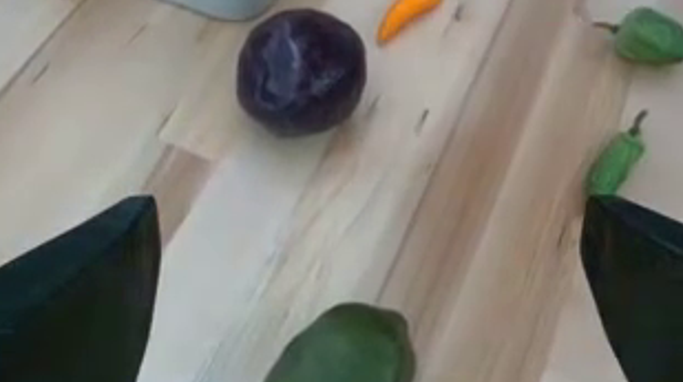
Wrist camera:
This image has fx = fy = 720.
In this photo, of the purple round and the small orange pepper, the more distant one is the small orange pepper.
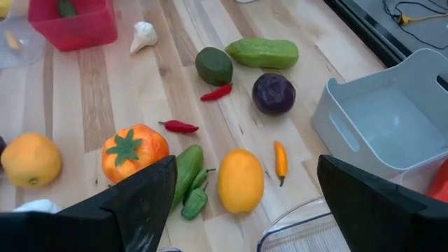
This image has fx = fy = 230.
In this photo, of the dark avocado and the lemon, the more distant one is the dark avocado.
